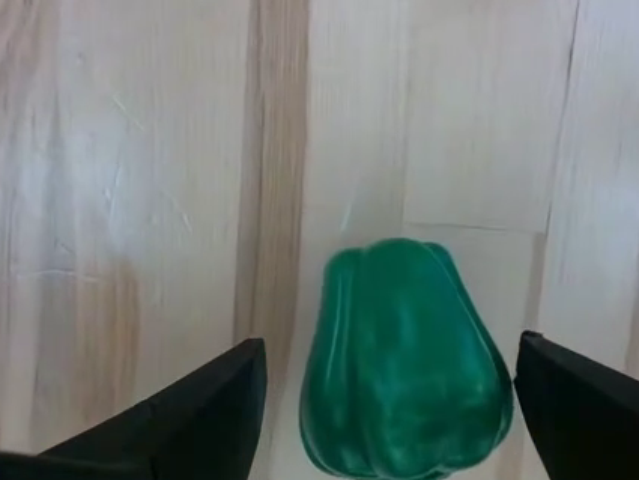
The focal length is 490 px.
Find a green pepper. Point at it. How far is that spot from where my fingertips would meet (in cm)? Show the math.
Where the fingertips would meet: at (388, 358), depth ≈ 11.0 cm
Green pepper: at (405, 370), depth ≈ 9.8 cm
Forward = object depth - fingertip depth = 9.8 - 11.0 = -1.2 cm
Right of the fingertips ≈ 0.2 cm
Down from the fingertips ≈ 0.1 cm
Total distance = sqrt(forward^2 + right^2 + down^2) = sqrt((-1.2)^2 + 0.2^2 + 0.1^2) = 1.2 cm
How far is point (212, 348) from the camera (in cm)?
12.9
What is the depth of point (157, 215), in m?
0.123
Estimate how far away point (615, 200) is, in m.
0.146
